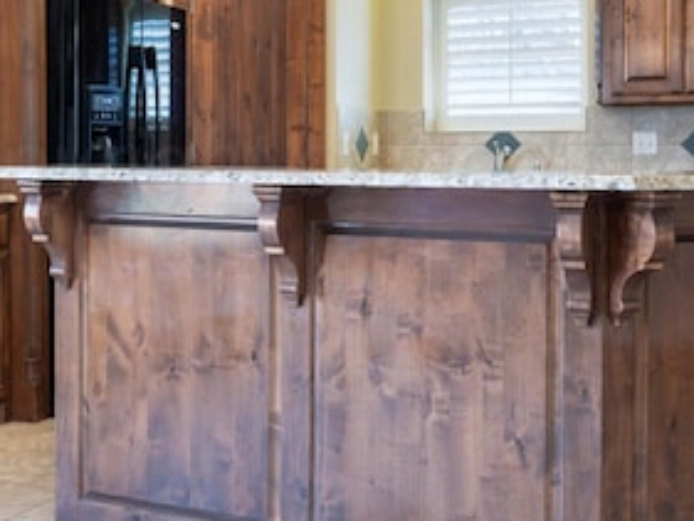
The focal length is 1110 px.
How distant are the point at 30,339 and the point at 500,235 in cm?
264

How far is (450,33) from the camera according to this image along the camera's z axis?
6.52 metres

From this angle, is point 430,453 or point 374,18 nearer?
point 430,453

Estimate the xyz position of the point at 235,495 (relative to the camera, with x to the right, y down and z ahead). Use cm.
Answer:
(-29, 61, 295)

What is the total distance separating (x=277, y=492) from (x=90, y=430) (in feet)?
1.93

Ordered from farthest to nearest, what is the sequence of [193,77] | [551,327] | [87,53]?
1. [193,77]
2. [87,53]
3. [551,327]

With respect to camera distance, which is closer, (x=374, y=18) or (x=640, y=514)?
(x=640, y=514)

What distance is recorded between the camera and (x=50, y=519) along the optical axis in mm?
3434

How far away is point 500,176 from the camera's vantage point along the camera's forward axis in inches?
97.1

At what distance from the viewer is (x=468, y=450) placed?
8.97 feet

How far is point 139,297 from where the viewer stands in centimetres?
302

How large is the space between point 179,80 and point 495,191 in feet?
10.4

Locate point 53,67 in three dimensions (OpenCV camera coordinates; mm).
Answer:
(-1251, -818, 4607)

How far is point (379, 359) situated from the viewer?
280 cm

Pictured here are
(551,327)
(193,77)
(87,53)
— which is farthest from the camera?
(193,77)

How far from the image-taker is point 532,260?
264cm

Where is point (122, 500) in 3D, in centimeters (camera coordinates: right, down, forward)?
(-62, 66, 308)

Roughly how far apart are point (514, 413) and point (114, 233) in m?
1.17

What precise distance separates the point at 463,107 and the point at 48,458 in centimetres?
340

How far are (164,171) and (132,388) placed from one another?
0.64 m

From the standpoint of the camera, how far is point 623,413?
263cm

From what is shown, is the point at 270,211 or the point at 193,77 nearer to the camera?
the point at 270,211

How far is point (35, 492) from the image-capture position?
12.2ft
